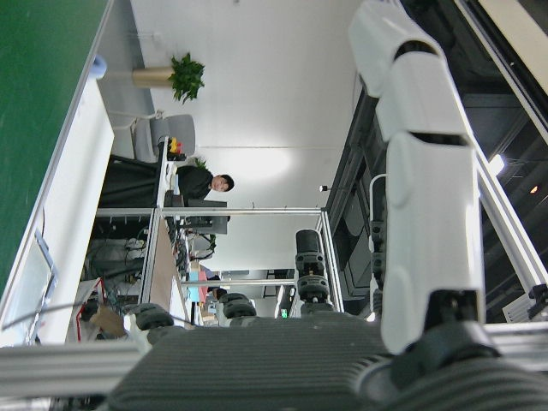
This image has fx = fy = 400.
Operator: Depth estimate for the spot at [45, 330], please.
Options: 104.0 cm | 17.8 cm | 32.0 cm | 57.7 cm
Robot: 104.0 cm
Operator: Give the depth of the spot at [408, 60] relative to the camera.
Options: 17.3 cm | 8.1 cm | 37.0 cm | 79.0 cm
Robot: 17.3 cm
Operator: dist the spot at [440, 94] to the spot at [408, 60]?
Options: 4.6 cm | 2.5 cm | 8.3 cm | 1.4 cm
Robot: 2.5 cm
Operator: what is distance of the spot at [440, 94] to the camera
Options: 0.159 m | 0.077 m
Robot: 0.159 m
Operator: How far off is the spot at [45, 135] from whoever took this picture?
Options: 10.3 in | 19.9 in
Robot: 19.9 in
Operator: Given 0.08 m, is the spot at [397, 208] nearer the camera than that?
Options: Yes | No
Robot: No
